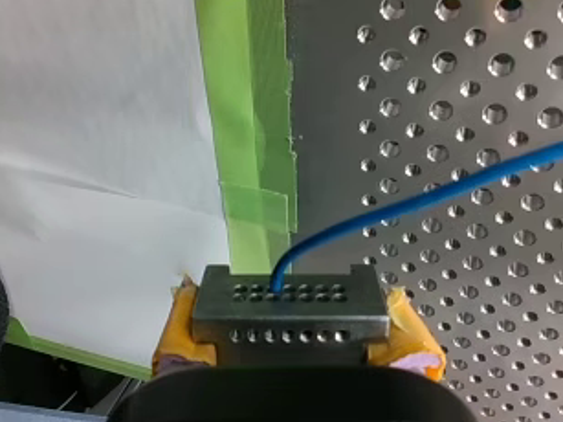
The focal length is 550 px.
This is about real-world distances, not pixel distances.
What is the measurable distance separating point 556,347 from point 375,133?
5.97 inches

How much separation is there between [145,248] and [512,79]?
0.25m

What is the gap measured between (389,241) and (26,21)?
0.716ft

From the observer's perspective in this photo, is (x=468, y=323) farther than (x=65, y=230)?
No

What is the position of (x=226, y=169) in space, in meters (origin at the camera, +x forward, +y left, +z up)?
(0.290, 0.029, 0.022)

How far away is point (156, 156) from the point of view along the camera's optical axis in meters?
0.31

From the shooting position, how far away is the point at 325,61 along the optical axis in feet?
0.76

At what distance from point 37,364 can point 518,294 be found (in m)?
0.74

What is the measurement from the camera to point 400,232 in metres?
0.27

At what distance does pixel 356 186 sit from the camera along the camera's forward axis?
10.48 inches

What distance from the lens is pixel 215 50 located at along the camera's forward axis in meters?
0.25

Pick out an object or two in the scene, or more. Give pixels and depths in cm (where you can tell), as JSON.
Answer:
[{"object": "white sheet", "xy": [55, 133], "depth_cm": 33.7}, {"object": "blue cable", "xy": [477, 184]}]

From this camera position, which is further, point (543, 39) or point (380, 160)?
point (380, 160)

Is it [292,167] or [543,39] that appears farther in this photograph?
[292,167]

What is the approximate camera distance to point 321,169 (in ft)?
0.88

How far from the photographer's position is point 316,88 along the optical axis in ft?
0.79

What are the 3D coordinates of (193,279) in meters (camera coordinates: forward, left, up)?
(0.365, 0.059, -0.046)

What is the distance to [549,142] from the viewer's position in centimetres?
21.9
